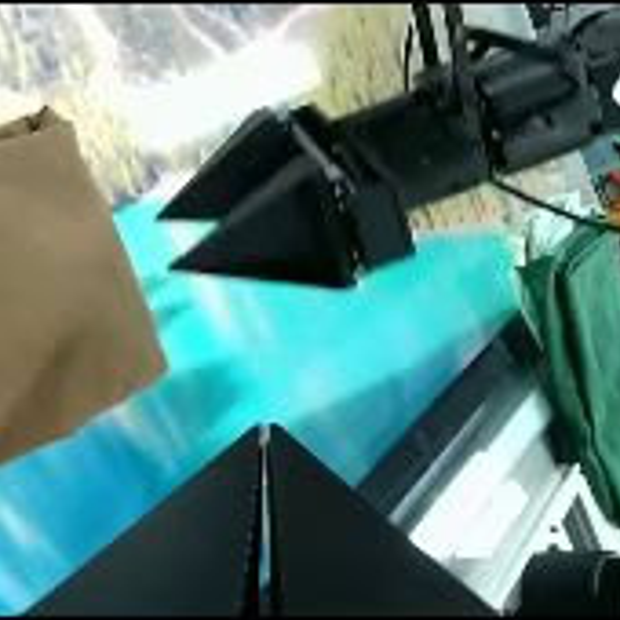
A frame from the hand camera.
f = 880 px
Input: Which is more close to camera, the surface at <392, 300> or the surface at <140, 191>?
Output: The surface at <140, 191>
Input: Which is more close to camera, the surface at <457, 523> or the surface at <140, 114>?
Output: The surface at <140, 114>
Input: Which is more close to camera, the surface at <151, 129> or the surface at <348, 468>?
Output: The surface at <151, 129>
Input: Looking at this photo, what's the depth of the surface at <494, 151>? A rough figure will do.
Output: 45 cm
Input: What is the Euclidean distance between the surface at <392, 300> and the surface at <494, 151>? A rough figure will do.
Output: 34 cm
